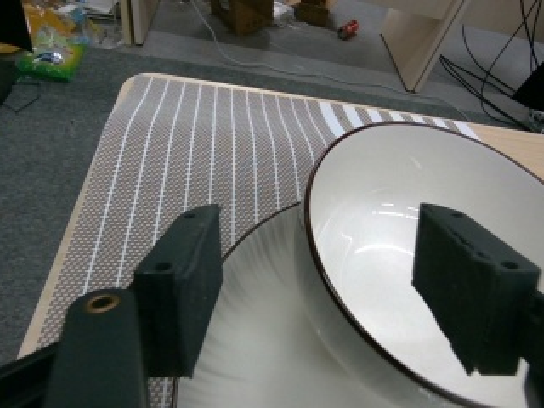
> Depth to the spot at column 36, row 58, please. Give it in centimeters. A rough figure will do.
125 centimeters
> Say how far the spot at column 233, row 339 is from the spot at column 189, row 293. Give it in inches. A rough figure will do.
3 inches
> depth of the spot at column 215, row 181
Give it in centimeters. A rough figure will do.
22 centimeters
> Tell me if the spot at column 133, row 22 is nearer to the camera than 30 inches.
No
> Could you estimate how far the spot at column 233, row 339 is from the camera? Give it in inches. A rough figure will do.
6 inches
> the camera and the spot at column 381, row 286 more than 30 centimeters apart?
No
